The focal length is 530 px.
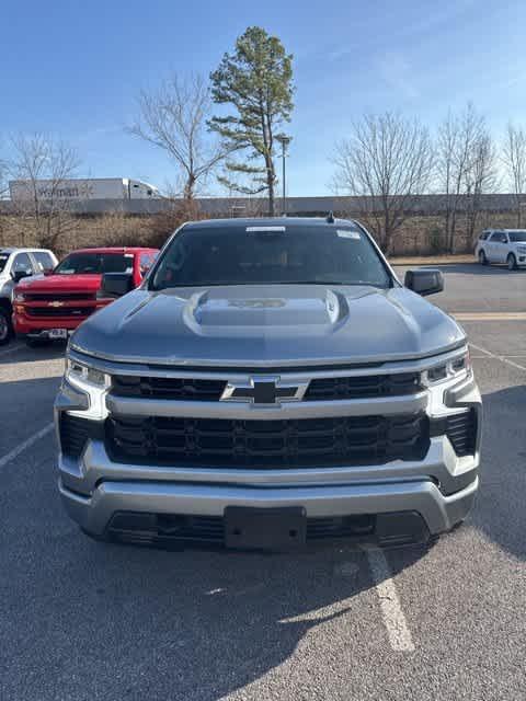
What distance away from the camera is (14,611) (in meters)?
2.56

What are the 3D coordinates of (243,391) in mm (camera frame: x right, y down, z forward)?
(-79, 168, 2188)

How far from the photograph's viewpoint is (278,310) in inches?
104

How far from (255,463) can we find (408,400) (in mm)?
693

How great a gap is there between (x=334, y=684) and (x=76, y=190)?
3592 cm

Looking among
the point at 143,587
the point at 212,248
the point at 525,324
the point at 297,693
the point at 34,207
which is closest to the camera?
the point at 297,693

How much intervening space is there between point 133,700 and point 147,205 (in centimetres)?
4535

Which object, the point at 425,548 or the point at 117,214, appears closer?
the point at 425,548

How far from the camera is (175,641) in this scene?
7.75 ft

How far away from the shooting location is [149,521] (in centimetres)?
224

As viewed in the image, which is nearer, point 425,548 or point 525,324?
point 425,548

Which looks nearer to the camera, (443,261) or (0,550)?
(0,550)

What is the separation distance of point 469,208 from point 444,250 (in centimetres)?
389

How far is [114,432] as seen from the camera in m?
2.35

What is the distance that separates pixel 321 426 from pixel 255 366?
39 centimetres

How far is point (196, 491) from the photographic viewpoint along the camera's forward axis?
85.9 inches

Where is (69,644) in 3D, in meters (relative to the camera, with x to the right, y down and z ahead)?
(-0.85, 1.29, 2.35)

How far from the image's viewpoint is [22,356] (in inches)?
345

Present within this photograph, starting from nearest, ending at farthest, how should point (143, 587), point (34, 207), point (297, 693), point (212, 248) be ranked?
point (297, 693) → point (143, 587) → point (212, 248) → point (34, 207)

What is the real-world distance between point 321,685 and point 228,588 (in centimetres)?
75

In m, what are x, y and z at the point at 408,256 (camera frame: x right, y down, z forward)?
(10.66, -6.88, 39.22)

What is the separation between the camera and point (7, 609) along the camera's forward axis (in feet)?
8.46

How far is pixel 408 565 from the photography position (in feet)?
9.47
